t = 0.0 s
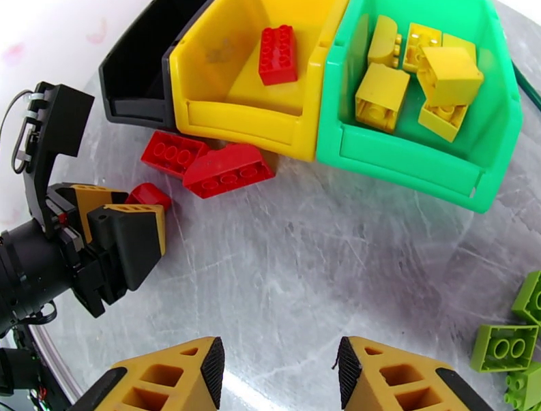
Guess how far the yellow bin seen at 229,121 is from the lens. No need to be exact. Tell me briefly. The yellow bin seen at 229,121 sits about 20 cm away.
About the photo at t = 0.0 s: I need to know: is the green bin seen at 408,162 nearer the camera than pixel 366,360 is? no
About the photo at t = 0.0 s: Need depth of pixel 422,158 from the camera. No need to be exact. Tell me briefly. The depth is 15 cm.
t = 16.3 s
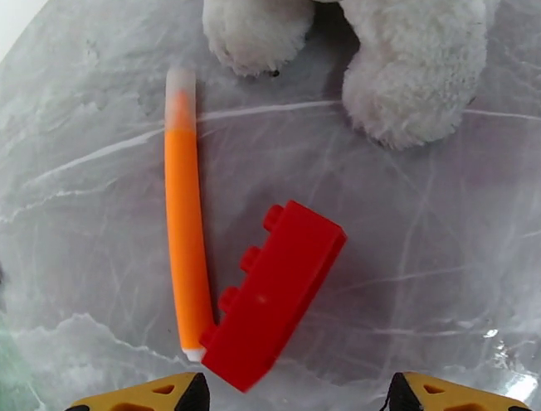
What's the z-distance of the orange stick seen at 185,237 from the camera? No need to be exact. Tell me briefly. Depth: 14 cm.
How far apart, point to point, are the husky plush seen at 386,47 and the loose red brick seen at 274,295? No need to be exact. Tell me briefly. Around 9 cm, point to point.
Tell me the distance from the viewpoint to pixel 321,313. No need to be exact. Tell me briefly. Roughly 13 cm from the viewpoint.
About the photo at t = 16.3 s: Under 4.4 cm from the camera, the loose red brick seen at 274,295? no
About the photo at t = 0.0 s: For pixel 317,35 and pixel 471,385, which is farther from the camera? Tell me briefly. Farther: pixel 317,35
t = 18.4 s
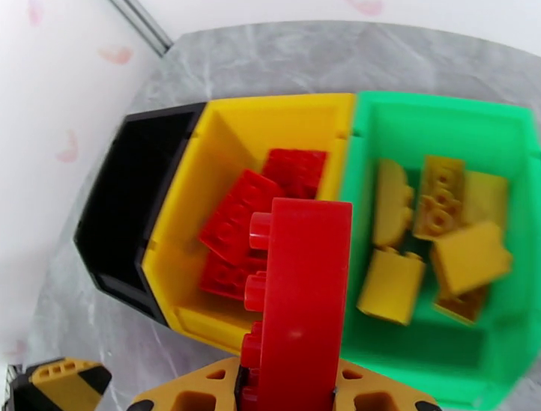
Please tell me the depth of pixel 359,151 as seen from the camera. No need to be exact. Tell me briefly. Depth: 17 cm.
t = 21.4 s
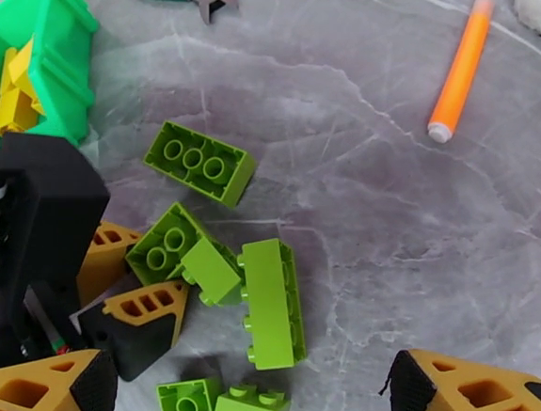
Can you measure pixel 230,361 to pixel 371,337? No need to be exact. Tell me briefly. About 8 cm.
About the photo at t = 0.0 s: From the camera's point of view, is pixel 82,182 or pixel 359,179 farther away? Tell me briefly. Farther: pixel 82,182
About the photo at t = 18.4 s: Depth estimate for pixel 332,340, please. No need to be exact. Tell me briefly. Maybe 7 cm.
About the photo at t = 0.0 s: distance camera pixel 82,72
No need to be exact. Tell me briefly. Depth: 42 cm.
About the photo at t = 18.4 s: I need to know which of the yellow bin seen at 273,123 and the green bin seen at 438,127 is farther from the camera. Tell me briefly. Looks like the yellow bin.
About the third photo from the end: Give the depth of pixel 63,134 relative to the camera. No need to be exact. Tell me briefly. 19 cm, roughly.
